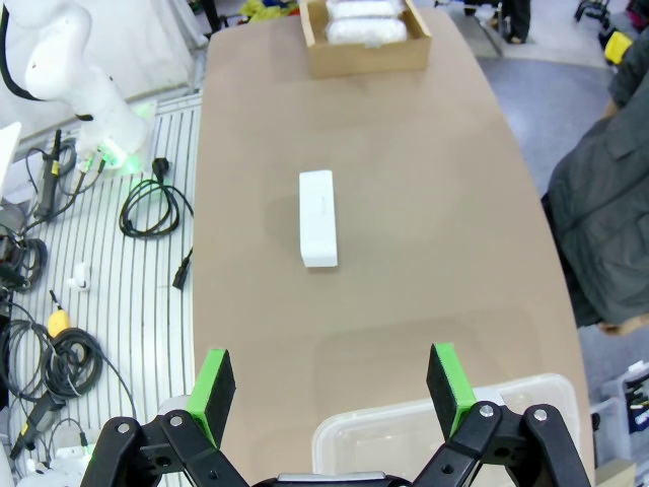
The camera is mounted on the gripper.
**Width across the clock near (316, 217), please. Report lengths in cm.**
roughly 4.8 cm

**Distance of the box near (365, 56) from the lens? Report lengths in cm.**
Around 64.9 cm.

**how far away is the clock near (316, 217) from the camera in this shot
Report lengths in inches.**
I'd say 19.8 in.

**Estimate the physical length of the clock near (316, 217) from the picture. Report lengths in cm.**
That's around 14.0 cm.

